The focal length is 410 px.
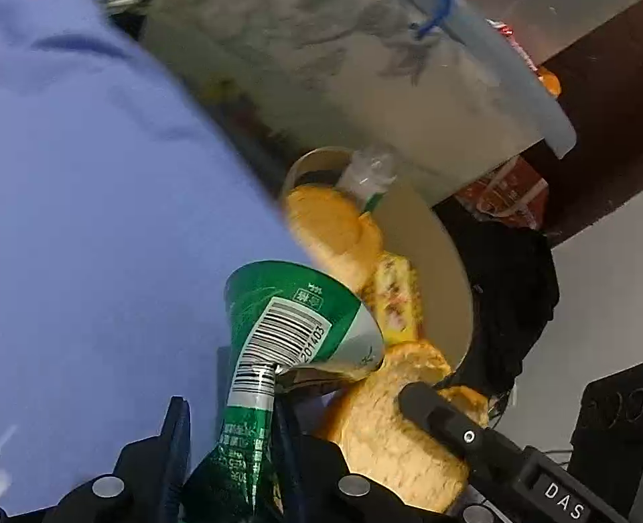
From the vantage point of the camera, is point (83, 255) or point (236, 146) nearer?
point (83, 255)

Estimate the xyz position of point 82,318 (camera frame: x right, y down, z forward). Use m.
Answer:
(-0.096, 0.022, 0.145)

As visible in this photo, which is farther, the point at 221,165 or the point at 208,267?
the point at 221,165

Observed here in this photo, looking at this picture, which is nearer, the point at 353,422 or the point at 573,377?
the point at 353,422

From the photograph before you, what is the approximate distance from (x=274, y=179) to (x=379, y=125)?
0.147 m

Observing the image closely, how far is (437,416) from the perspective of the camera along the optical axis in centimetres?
17.4

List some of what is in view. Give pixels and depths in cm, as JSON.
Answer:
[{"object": "crushed green can", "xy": [242, 458], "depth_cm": 9.6}]

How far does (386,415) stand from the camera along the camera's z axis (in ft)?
0.592

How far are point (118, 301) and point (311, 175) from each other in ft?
0.772

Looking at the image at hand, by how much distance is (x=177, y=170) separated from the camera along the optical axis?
215 millimetres

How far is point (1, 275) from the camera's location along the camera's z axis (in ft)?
0.427

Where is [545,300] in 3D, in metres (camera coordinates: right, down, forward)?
(0.539, 0.072, 0.874)

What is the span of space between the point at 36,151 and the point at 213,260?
11.0 cm

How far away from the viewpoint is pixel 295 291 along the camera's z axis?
0.128m

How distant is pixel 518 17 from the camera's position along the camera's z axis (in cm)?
33.1

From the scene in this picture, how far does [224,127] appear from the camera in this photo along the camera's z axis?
0.449 meters

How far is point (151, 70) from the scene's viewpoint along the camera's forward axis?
23.7cm

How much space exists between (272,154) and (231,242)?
0.262 metres
